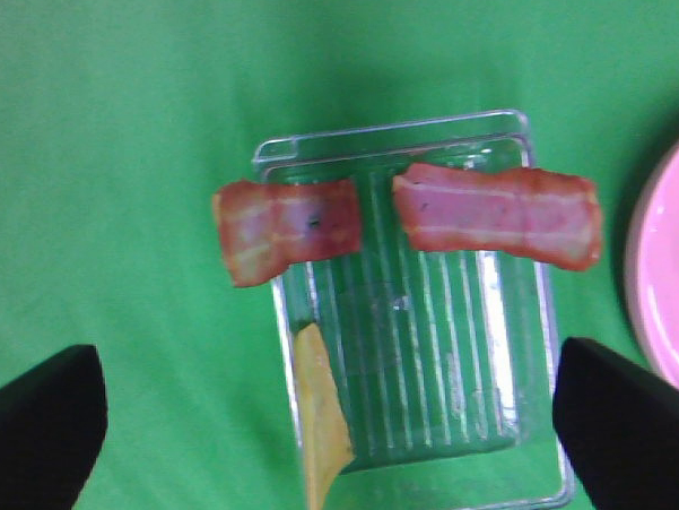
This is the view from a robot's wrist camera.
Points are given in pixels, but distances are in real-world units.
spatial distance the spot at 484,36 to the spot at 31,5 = 24.5 cm
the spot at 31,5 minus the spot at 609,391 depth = 18.8 cm
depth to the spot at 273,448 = 32.8 cm
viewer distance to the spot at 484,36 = 30.9 cm
